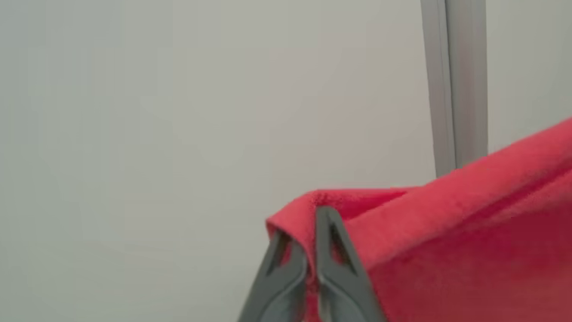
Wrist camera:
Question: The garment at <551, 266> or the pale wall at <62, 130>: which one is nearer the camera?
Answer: The garment is closer to the camera.

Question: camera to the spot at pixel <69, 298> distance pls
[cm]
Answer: It's 37.2 centimeters away.

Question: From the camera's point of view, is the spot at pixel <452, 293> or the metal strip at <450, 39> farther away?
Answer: The metal strip at <450, 39> is further away.

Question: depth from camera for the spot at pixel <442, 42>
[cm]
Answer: The camera is 36.9 centimeters from the spot at pixel <442, 42>.

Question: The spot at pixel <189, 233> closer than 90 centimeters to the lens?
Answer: Yep

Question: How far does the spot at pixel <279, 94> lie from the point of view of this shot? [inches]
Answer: The spot at pixel <279, 94> sits about 13.8 inches away.

